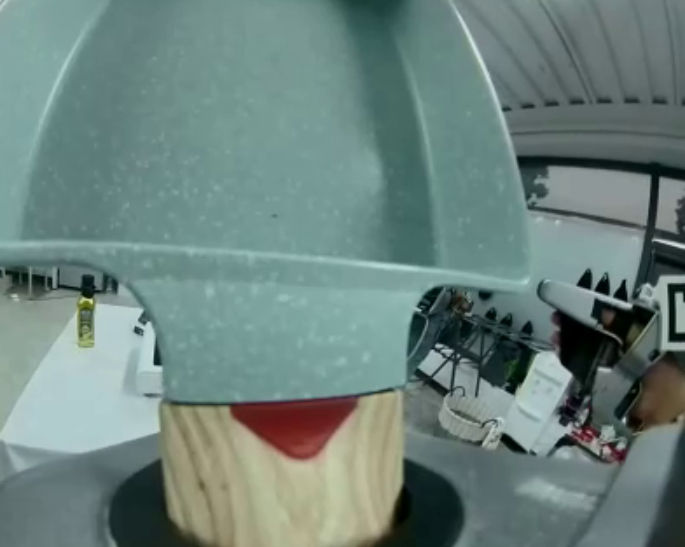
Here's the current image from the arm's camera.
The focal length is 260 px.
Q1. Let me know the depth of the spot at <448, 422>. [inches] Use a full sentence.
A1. The depth of the spot at <448, 422> is 62.0 inches.

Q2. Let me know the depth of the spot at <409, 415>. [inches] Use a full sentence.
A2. The depth of the spot at <409, 415> is 84.7 inches.

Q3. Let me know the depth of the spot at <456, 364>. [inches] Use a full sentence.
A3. The depth of the spot at <456, 364> is 82.1 inches.

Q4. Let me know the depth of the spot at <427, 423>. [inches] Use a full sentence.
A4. The depth of the spot at <427, 423> is 80.1 inches.

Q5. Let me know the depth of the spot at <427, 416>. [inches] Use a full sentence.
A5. The depth of the spot at <427, 416> is 84.9 inches.

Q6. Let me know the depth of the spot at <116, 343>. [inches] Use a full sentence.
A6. The depth of the spot at <116, 343> is 23.6 inches.

